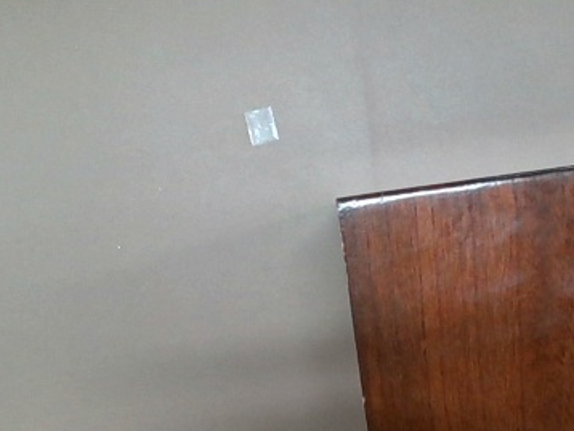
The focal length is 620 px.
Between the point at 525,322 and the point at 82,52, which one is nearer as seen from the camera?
the point at 525,322

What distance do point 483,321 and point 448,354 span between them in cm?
2.7

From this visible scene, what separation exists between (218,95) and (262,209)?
4.14 inches

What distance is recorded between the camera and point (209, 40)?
1.817ft

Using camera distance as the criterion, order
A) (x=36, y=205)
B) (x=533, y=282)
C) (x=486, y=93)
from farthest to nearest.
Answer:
(x=36, y=205), (x=486, y=93), (x=533, y=282)

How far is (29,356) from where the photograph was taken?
570mm

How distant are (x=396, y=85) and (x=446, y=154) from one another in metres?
0.07

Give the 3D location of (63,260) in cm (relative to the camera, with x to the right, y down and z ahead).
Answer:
(-19.9, 4.1, 56.6)

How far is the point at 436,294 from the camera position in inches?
13.04

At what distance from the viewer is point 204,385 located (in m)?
0.56

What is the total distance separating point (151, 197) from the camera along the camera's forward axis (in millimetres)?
559

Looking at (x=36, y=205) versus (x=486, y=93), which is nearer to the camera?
(x=486, y=93)

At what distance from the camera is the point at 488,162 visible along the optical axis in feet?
1.75

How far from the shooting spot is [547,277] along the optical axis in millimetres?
326

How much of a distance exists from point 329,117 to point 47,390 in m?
0.35

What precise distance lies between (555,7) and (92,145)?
0.42m

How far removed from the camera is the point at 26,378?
0.57m

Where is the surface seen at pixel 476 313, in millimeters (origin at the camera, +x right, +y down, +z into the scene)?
(103, 53, 329)

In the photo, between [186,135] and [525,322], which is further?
[186,135]

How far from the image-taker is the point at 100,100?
562 millimetres

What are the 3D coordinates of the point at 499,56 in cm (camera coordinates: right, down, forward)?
(18.2, -13.5, 53.3)

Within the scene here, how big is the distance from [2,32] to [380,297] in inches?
16.97

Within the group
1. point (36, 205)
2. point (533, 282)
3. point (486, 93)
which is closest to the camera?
point (533, 282)
